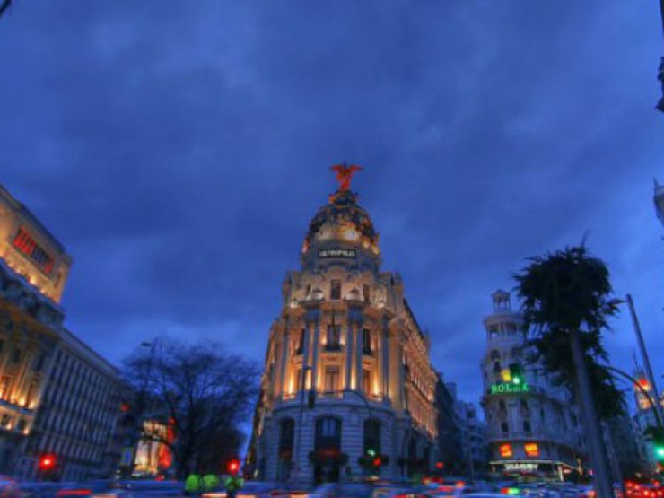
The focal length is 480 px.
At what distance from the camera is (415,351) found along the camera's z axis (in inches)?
2607

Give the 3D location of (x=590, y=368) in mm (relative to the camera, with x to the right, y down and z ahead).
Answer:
(13323, 6149, 25009)

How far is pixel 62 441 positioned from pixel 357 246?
156 ft

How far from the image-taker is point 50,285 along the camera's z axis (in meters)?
60.9

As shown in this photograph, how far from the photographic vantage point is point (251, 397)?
43.5m

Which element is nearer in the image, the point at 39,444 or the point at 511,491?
the point at 511,491

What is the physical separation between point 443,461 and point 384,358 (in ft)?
100

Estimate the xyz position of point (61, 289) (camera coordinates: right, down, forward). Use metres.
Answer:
(-36.34, 5.43, 63.92)

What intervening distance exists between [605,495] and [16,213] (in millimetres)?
58430

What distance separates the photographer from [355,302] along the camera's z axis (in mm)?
53211

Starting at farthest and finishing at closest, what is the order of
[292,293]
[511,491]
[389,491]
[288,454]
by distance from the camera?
1. [292,293]
2. [288,454]
3. [511,491]
4. [389,491]

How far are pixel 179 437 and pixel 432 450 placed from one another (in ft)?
118

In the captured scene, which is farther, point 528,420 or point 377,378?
point 528,420

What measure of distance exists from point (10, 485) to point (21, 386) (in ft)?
158

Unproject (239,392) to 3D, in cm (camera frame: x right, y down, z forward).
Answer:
(-811, 1252, 4180)

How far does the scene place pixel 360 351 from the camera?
5131 cm

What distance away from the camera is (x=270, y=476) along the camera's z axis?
159ft

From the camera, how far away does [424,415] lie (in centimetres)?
6649

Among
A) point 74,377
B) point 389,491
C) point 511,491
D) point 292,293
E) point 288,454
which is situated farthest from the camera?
point 74,377

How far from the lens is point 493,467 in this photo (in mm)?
79426

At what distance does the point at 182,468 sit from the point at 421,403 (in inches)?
1391

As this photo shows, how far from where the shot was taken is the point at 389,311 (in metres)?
55.8

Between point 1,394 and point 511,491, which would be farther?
point 1,394
